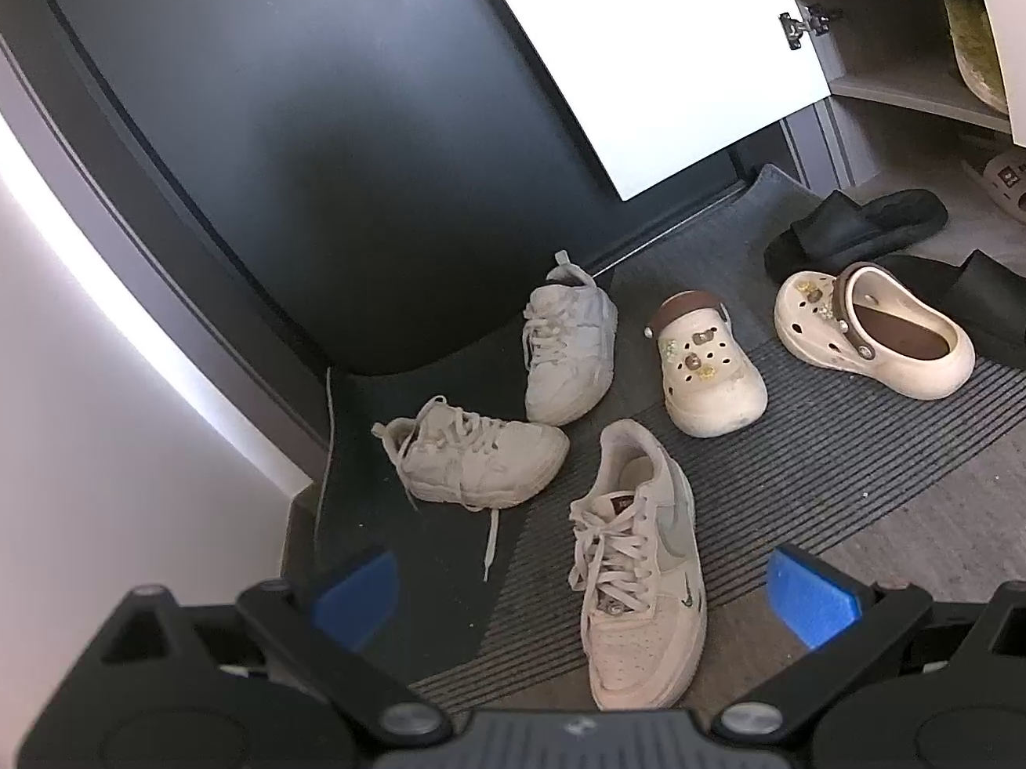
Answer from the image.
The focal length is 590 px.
Find which of the ribbed grey doormat at (837, 451) and the white sneaker at (571, 324) lies farther from the camera. Tell me briefly.
=> the white sneaker
The white sneaker at (571, 324): how wide (centimeters)? Tell me briefly.
=> It measures about 12.0 centimetres.
Compute the depth of the black slipper at (1015, 321) in camera coordinates. (in centimeters) Tell me briefly.
=> Looks like 47.1 centimetres.
